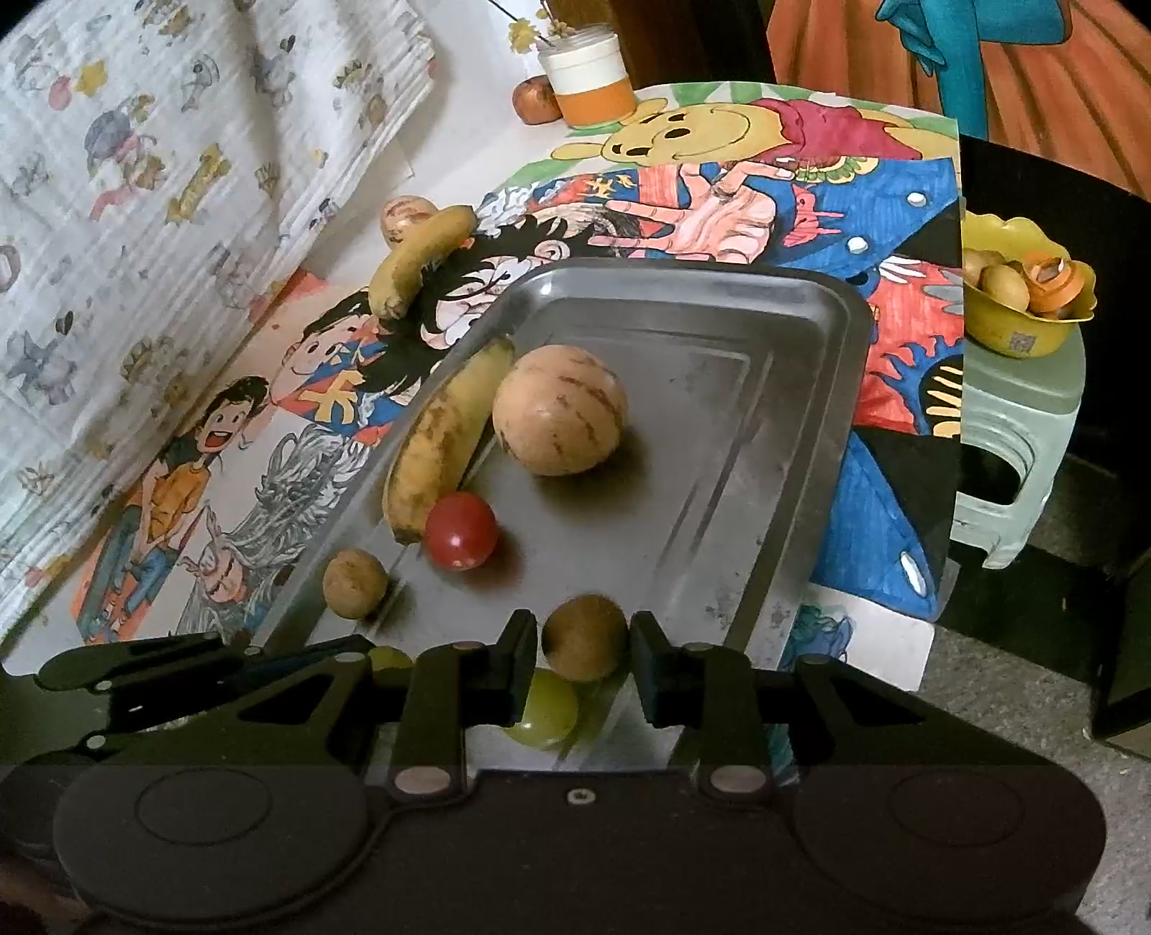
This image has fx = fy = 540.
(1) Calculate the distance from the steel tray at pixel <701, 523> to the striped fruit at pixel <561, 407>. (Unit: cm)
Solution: 6.6 cm
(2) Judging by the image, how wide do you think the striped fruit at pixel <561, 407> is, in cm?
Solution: 4.9 cm
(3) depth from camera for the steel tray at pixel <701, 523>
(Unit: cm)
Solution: 19.3 cm
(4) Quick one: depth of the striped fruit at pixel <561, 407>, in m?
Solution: 0.192 m
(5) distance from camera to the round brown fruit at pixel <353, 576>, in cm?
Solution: 20.4 cm
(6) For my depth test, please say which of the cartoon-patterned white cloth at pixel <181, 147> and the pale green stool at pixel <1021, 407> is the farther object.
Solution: The pale green stool
